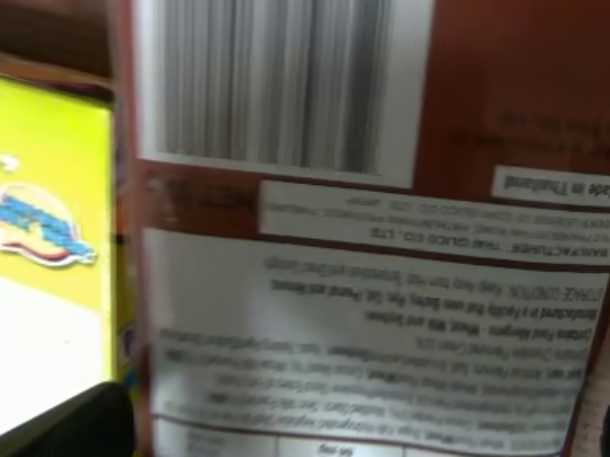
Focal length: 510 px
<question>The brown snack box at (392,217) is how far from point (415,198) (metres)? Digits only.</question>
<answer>0.004</answer>
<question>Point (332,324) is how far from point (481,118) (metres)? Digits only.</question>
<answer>0.035</answer>
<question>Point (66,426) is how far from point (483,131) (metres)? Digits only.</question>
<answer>0.074</answer>
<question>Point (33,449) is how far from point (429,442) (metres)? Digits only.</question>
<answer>0.057</answer>
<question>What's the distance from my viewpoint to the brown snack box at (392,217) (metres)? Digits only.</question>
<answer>0.066</answer>
